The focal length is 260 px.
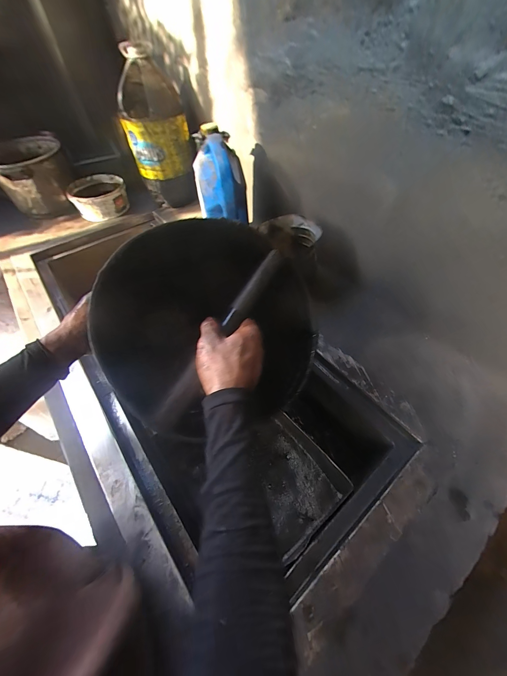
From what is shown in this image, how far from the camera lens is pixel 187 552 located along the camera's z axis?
16.19 inches

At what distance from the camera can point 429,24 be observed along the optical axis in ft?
1.211

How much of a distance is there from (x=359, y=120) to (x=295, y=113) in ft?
0.557

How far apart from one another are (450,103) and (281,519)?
2.584ft

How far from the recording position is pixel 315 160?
0.629 meters

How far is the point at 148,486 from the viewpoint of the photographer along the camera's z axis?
1.528 feet

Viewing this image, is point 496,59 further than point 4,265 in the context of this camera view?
No

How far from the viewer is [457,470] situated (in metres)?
0.448

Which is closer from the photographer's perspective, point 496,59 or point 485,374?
point 496,59

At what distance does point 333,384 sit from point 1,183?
124.7 cm

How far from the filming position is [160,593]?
14.27 inches

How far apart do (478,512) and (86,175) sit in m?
1.472

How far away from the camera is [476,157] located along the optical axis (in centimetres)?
40.9

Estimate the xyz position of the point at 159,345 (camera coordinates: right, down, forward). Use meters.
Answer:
(-0.230, 0.019, 0.638)

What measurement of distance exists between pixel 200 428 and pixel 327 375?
38.0 centimetres

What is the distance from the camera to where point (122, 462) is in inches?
18.49

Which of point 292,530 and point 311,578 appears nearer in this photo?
point 311,578

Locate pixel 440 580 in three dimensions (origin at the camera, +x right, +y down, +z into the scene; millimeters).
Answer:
(260, 337, 364)

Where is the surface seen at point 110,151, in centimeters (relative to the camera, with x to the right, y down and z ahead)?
(-57.5, -74.7, 104.9)

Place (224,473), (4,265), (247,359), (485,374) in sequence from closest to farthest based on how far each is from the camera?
(224,473), (247,359), (485,374), (4,265)

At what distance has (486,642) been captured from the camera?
41.8 cm

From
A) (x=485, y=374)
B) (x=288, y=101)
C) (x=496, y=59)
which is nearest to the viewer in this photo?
(x=496, y=59)

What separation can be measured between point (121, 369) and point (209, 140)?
0.587 metres
